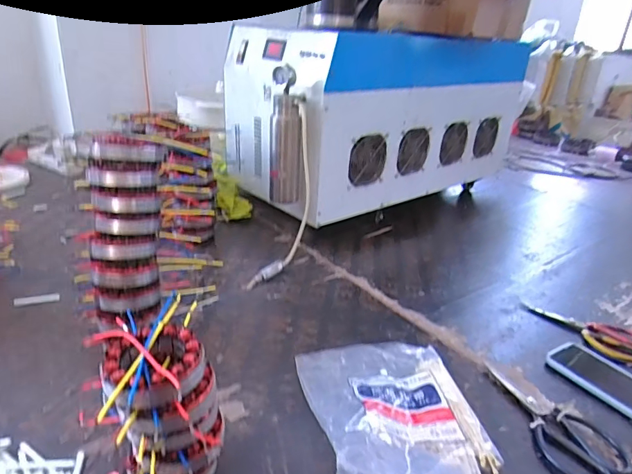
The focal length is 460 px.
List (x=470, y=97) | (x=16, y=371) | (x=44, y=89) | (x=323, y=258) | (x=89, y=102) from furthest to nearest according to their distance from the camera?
(x=44, y=89)
(x=89, y=102)
(x=470, y=97)
(x=323, y=258)
(x=16, y=371)

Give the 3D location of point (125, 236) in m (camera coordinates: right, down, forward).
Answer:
(-0.252, 0.000, 0.601)

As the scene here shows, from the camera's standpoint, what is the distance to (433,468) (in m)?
0.46

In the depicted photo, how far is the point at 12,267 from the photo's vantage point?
810mm

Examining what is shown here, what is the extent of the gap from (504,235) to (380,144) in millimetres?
404

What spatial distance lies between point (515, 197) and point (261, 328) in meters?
0.99

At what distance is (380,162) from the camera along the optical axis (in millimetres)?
1022

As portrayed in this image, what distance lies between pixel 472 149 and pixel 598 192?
2.229 ft

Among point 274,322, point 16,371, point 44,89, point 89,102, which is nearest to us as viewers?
point 16,371

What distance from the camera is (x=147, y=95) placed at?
4.875 ft

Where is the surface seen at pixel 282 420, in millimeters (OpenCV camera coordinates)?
(-40, 221, 548)

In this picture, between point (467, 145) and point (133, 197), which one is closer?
point (133, 197)

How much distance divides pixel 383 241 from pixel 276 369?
497 millimetres

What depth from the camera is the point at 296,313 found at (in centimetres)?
74.9

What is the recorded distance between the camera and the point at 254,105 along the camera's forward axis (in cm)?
102.1

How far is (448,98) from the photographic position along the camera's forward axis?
1098mm

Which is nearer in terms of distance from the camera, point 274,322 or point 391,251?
point 274,322

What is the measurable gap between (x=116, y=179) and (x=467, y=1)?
77.7cm

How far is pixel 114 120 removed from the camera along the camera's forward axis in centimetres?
102.2

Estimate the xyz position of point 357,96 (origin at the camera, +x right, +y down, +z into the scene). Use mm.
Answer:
(81, -277, 900)

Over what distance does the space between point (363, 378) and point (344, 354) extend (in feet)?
0.21

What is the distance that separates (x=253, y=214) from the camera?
1087 mm

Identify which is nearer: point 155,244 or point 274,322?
point 155,244
